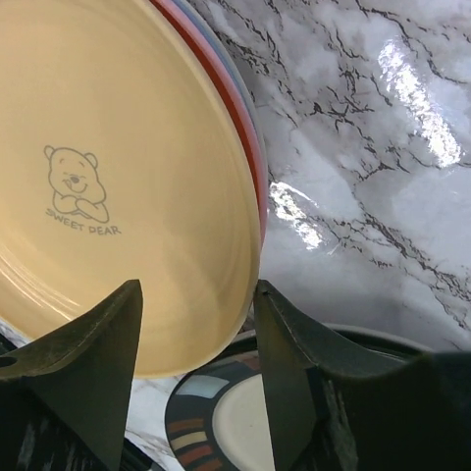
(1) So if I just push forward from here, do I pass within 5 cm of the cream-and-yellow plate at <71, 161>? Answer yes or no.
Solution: no
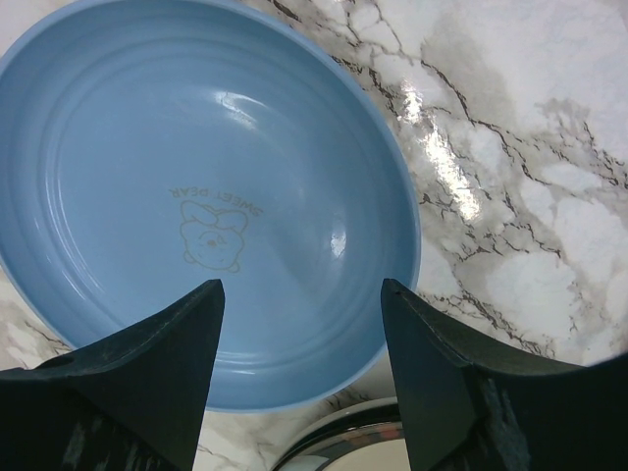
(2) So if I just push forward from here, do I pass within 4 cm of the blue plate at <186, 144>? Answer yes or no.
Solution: no
